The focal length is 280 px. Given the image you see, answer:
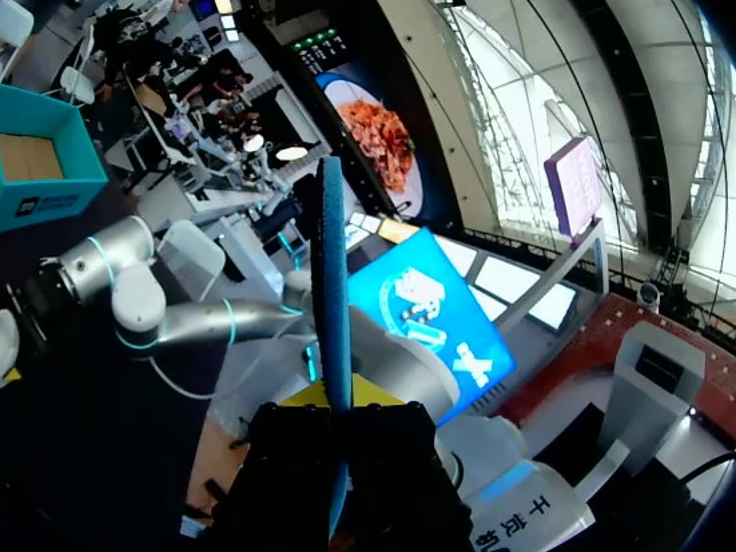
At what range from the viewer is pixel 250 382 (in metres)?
2.288

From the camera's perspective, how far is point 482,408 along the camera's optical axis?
219.0cm

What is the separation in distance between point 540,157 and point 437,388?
630.8 cm

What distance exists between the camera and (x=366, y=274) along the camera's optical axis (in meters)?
1.638

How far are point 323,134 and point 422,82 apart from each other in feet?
9.757

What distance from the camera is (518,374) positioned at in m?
2.210

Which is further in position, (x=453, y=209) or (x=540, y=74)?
(x=453, y=209)

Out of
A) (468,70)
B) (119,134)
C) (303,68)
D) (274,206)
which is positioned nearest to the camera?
(119,134)

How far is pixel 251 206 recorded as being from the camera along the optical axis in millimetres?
4274

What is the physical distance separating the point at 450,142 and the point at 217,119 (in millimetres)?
4985

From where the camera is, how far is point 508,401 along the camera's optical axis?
205.7cm

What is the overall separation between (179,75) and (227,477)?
21.231 ft

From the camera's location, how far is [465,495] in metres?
0.359

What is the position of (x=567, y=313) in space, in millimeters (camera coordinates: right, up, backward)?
(1985, -383, -2286)

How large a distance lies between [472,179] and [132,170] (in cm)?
650.6

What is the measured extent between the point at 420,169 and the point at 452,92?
2146mm

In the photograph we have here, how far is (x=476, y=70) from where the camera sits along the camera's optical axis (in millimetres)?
4698

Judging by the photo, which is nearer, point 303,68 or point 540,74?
point 540,74

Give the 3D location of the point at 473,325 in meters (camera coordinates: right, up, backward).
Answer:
(0.625, -0.292, -1.572)

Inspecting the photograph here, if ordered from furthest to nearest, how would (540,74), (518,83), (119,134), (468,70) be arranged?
(468,70) → (518,83) → (540,74) → (119,134)

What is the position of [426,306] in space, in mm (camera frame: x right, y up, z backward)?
(337, -176, -1590)

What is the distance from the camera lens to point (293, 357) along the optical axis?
12.252 ft

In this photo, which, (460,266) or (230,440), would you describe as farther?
(460,266)
